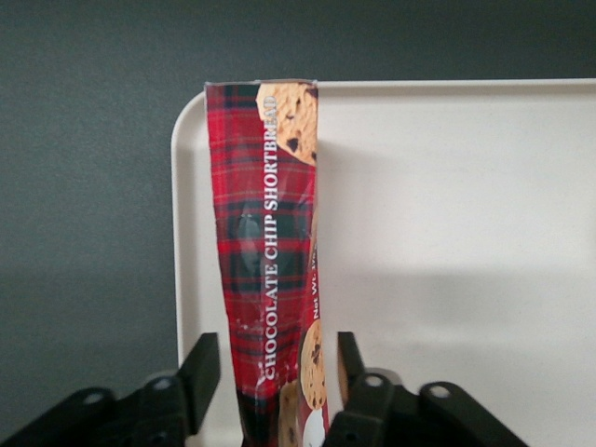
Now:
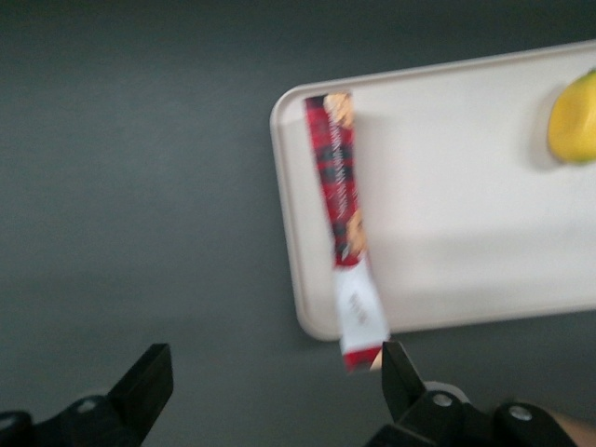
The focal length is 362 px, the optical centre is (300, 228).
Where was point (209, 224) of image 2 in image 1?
[32, 319]
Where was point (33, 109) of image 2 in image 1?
out of view
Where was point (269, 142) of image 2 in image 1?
[167, 178]
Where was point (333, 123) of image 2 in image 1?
[275, 144]
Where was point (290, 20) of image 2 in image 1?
out of view
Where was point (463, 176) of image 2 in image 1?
[507, 273]
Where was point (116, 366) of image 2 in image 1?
out of view
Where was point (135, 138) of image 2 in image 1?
out of view
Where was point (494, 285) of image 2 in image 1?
out of view
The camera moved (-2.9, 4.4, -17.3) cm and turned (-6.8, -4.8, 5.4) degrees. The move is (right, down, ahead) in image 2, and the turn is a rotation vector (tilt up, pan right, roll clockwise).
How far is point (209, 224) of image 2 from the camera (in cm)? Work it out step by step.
In image 1: (32, 319)
Lens distortion: small
Without the rotation = (32, 319) rotated by (6.8, 4.8, -5.4) degrees = (89, 292)
Disparity in x = 89 - 209 = -120 px
Pixels from centre = 89 - 300 = -211 px
Depth = (focal length * move right - pixels from centre * move ahead) / disparity = (362 * (-2.9) - (-211) * (-17.3)) / (-120) = (-1049.8 - 3650.3) / (-120) = -4700.1 / (-120) = 39.2 cm
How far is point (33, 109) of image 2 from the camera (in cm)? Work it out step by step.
In image 1: out of view, so can't triangulate
Depth by eye ≈ 38.3 cm
